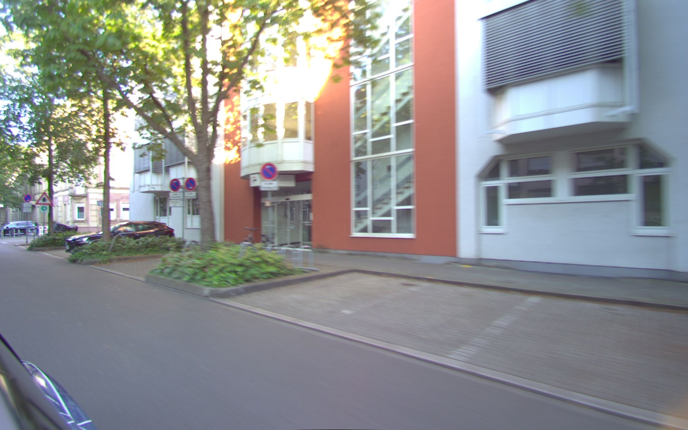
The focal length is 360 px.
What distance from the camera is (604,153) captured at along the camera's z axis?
337 inches

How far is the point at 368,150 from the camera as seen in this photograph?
14.3m

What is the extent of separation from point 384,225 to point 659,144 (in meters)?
8.67

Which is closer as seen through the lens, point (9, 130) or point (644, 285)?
point (644, 285)

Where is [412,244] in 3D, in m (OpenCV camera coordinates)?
(2.46, 0.99, 11.83)

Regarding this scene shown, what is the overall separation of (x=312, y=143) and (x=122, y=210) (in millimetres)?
35255

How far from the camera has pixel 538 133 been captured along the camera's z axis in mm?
8607

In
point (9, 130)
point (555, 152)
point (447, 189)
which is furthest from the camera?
point (9, 130)

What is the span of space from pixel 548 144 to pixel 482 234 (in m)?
2.85

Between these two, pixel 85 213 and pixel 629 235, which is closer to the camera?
pixel 629 235

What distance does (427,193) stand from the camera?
11.5 m

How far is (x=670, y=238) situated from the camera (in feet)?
25.3

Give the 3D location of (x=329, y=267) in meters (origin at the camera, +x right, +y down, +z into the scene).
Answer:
(-0.26, 1.52, 10.43)

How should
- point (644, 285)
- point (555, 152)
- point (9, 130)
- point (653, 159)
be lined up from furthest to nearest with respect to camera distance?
point (9, 130)
point (555, 152)
point (653, 159)
point (644, 285)

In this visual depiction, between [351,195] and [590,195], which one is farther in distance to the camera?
[351,195]

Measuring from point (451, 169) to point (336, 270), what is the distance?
4627 millimetres

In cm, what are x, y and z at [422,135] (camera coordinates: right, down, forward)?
(273, -246, 1162)

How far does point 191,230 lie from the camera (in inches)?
843

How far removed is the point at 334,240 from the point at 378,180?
3096mm

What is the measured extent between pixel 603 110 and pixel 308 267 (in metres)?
8.08

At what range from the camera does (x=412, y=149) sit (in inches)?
471

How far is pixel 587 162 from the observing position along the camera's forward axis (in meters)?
8.79

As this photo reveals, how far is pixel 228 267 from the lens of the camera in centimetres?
776
